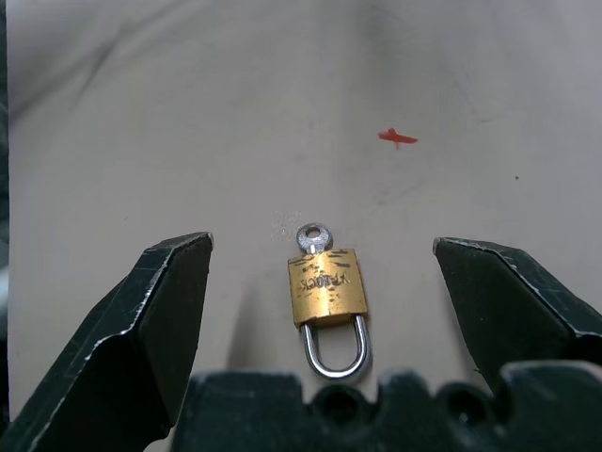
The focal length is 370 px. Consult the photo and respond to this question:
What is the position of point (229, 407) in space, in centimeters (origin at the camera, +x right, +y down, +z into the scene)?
(-1.0, 2.6, 5.3)

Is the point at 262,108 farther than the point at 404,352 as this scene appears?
Yes

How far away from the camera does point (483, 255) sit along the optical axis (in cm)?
8.0

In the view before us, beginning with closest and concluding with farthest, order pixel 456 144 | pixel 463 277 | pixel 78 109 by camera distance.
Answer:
pixel 463 277 < pixel 456 144 < pixel 78 109

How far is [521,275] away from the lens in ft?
0.23

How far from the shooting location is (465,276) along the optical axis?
8.9cm

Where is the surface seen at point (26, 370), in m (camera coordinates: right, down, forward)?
(-0.090, 0.048, 0.123)

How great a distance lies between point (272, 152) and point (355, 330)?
8.5cm

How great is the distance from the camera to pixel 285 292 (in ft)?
0.41

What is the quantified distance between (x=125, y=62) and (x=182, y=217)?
12.6 centimetres

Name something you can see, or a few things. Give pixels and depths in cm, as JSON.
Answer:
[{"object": "key", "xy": [313, 237], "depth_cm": 13.4}, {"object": "brass padlock", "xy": [326, 287], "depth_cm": 11.3}]

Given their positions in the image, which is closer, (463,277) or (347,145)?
(463,277)

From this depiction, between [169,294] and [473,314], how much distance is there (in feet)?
0.22

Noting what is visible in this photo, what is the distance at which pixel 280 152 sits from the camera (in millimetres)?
161

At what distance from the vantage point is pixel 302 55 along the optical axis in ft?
0.63

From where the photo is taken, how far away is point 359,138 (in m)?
0.16

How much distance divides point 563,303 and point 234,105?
0.518 ft

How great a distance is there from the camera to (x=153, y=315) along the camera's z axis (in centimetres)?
6.3
